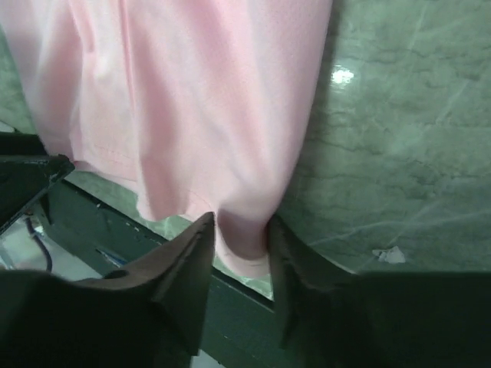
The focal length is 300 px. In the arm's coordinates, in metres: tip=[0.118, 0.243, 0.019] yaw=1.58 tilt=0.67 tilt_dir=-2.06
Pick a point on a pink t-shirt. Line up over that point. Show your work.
Pink t-shirt: pixel (179, 100)
Where the gripper would land: (240, 219)
Error right in the picture ≈ -0.038 m
Error up in the picture ≈ 0.052 m
Picture right, in the arm's axes = (cos(yaw), sin(yaw)) = (cos(1.58), sin(1.58)) = (-0.009, 1.000)
Picture up, in the arm's axes = (-sin(yaw), cos(yaw)) = (-1.000, -0.009)
Move = error right × picture right + error up × picture up = -0.038 × (-0.009, 1.000) + 0.052 × (-1.000, -0.009) = (-0.052, -0.038) m
Target = tip + move = (0.118, 0.243) + (-0.052, -0.038) = (0.066, 0.205) m
Length of the move = √((-0.052)² + (-0.038)²) = 0.064 m
Already lined up (within 0.02 m)? 0.064 ≥ 0.02, so no
